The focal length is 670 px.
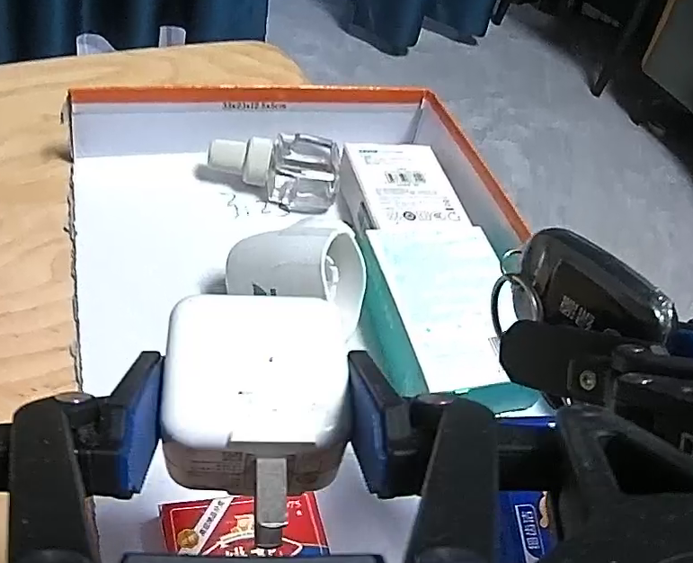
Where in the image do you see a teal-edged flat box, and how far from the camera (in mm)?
[439,311], 320 mm

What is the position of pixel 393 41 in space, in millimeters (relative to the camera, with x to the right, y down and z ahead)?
(109, -513, 1385)

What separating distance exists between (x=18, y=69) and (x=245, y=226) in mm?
232

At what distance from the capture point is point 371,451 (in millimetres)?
121

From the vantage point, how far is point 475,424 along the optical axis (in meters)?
0.10

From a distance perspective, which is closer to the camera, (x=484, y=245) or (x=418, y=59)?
(x=484, y=245)

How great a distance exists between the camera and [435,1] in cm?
147.2

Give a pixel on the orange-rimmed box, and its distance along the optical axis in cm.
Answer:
(475, 163), 39.1 cm

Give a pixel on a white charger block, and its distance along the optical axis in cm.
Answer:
(254, 383), 13.9 cm

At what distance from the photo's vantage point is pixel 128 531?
0.803ft

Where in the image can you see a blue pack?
[524,527]

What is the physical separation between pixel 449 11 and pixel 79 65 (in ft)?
3.95

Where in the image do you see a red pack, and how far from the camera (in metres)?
(236, 527), 0.239 metres

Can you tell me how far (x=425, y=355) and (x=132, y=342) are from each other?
0.447 ft

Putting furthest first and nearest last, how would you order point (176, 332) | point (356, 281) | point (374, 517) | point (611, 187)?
point (611, 187)
point (356, 281)
point (374, 517)
point (176, 332)

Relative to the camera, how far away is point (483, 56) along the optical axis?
4.970 feet

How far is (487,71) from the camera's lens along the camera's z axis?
4.787 ft

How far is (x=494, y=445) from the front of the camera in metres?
0.09

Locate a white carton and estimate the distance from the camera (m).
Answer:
(403,194), 0.382 m

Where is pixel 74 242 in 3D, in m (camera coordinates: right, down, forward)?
(-0.146, -0.019, 0.340)

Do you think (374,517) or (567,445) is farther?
(374,517)

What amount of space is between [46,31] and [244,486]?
1.04m

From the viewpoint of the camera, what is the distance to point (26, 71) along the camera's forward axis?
0.44 metres
